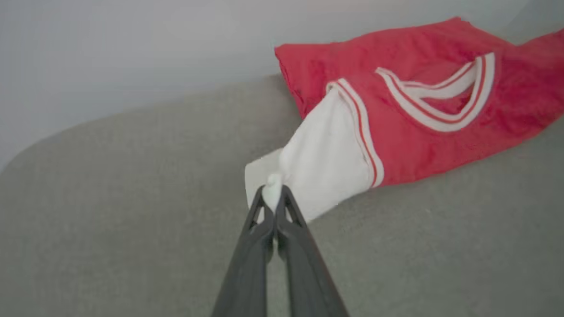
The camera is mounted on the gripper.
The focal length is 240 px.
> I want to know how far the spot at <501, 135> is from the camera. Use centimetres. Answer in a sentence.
The distance from the camera to the spot at <501, 135> is 27.2 centimetres.
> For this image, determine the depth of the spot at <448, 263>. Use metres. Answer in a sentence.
The z-distance from the camera to the spot at <448, 263> is 0.204 metres.
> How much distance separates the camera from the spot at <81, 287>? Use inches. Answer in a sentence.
The distance from the camera to the spot at <81, 287> is 7.6 inches.
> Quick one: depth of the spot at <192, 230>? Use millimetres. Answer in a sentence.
The spot at <192, 230> is at a depth of 216 millimetres.
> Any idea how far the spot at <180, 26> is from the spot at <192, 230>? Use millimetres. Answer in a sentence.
A string stretched from the spot at <180, 26> to the spot at <192, 230> would measure 252 millimetres.
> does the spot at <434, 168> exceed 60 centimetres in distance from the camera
no
